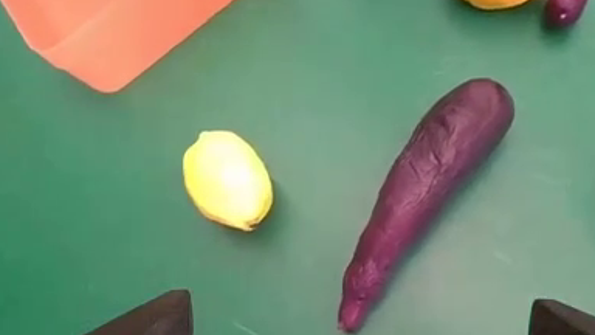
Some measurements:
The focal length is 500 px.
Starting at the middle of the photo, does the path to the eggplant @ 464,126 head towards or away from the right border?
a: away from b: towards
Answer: b
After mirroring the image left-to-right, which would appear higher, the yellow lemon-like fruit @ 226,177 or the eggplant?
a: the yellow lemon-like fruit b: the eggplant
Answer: b
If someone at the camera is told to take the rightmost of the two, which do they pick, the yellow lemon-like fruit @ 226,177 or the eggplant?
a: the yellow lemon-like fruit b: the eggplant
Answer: b
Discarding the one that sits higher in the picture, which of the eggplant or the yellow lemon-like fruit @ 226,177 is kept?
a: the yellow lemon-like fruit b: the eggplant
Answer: a
